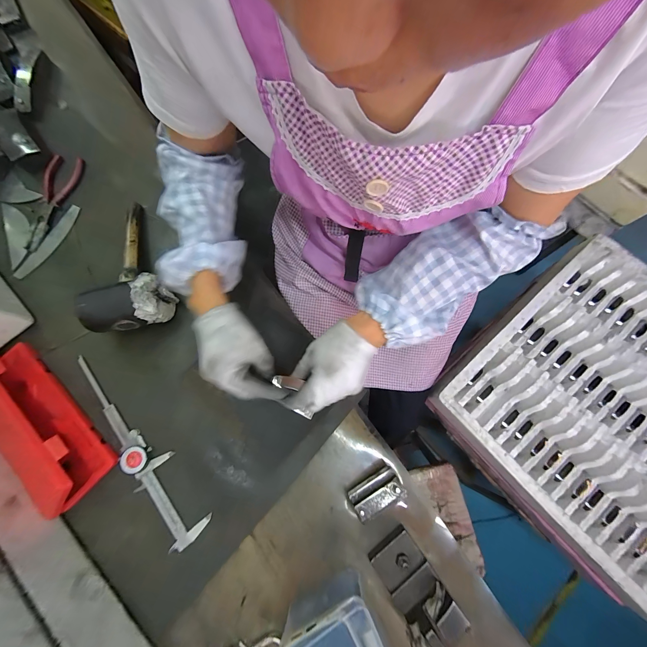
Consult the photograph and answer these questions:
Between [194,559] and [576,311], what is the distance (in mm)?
842

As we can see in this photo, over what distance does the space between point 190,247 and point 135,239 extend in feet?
0.766

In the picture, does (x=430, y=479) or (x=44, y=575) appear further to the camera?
(x=430, y=479)

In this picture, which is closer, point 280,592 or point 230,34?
point 230,34

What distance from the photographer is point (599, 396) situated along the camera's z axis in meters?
0.600

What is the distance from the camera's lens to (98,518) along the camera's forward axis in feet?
1.326

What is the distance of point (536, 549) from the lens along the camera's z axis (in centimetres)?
118.7

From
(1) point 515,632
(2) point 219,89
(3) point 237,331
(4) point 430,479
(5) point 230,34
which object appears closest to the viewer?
(5) point 230,34

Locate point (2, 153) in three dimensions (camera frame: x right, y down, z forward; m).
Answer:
(-0.616, -0.325, 0.539)

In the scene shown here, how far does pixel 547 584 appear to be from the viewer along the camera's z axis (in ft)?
3.679

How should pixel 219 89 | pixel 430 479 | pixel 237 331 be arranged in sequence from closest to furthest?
pixel 219 89, pixel 237 331, pixel 430 479

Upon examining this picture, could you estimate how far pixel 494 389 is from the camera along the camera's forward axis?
605mm

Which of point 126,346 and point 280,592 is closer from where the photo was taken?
point 280,592

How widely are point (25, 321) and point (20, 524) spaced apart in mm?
294

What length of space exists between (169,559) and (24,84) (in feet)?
3.064

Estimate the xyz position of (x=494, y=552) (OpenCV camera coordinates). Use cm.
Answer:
(75.0, 100.7, 123.3)

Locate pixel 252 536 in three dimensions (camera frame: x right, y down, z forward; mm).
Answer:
(-101, 303, 400)

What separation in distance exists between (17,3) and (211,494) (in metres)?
1.213

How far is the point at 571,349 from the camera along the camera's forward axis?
61.5 centimetres

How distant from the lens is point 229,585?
15.17 inches

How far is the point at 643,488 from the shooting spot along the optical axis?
1.777ft

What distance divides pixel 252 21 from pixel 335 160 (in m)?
0.102

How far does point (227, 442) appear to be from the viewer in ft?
1.388
